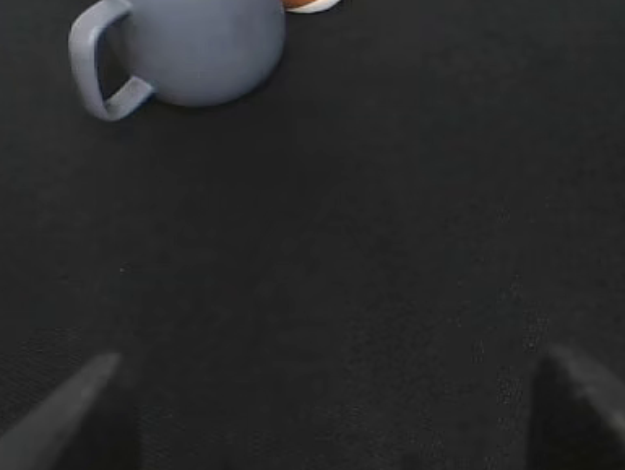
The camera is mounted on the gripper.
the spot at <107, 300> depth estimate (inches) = 14.1
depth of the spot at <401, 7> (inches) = 18.1
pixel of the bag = Not in this picture.
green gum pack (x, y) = Green gum pack not visible.
